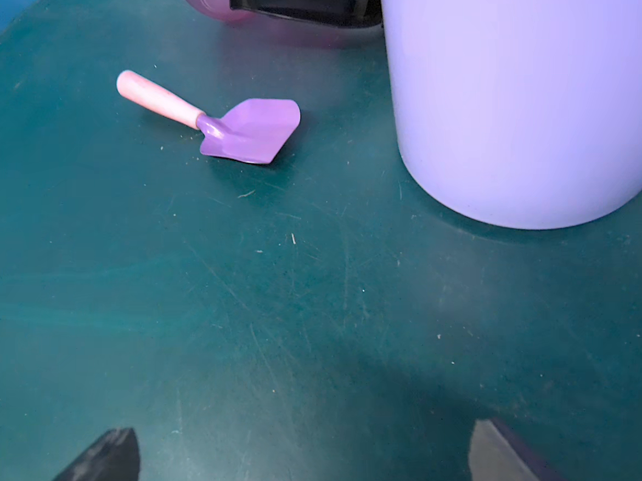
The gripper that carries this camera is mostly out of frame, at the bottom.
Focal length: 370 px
To get the tool pointing straight at the pink handle at pixel (x=160, y=100), which way do I go and by how much? Answer: Shift 12.5cm left and 5.0cm up.
What is the depth gap between the gripper fingertips and the pink handle at pixel (x=160, y=100), along the approach direction only? Answer: 30.2cm ahead.
